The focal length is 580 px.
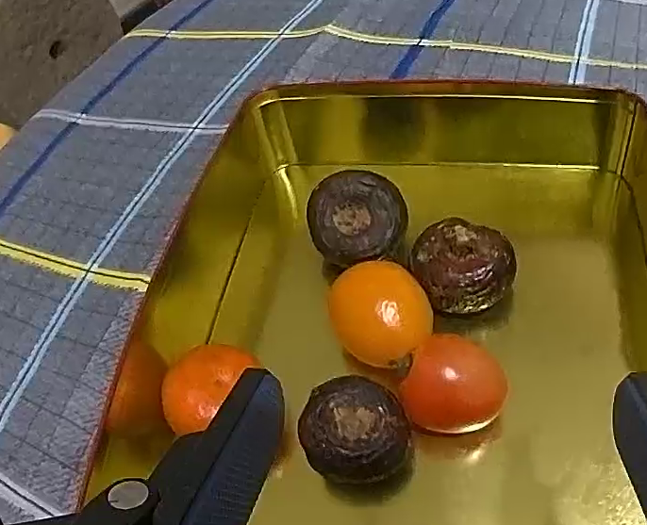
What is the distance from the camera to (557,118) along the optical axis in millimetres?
231

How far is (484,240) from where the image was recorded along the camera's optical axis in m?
0.20

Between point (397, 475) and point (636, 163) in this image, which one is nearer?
point (397, 475)

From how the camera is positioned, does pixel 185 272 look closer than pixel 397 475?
No

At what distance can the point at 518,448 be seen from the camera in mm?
177

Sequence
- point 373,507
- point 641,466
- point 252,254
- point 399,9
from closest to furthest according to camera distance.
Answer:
1. point 641,466
2. point 373,507
3. point 252,254
4. point 399,9

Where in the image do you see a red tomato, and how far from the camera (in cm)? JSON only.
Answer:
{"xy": [454, 385], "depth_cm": 16.9}

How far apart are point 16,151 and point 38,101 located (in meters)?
1.22

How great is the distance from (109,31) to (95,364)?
153.1cm

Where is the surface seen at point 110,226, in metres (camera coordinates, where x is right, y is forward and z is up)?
(-0.111, 0.287, 0.017)

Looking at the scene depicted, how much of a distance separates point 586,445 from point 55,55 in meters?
1.59

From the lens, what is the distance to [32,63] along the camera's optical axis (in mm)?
1335

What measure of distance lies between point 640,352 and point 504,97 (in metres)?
0.12

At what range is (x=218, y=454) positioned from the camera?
90 mm

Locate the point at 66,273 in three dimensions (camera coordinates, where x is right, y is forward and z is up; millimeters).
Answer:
(-130, 271, -7)

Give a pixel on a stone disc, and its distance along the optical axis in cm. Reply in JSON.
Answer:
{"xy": [43, 45], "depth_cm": 134.5}

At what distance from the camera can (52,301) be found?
26.1 cm

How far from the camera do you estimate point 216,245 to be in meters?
0.23

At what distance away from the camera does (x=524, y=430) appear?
0.593 feet
